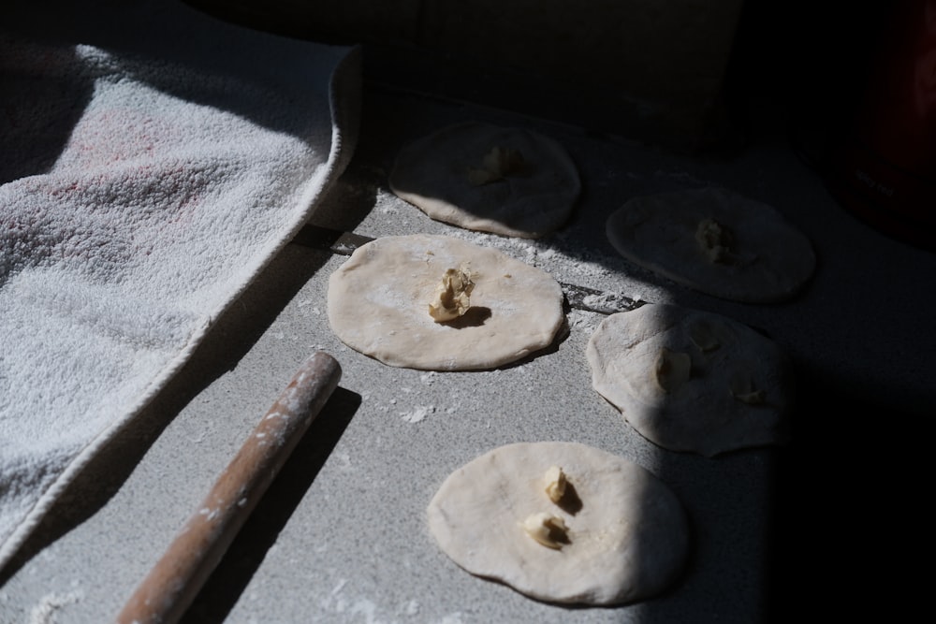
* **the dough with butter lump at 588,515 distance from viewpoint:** 0.726 m
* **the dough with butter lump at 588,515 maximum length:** 0.135 m
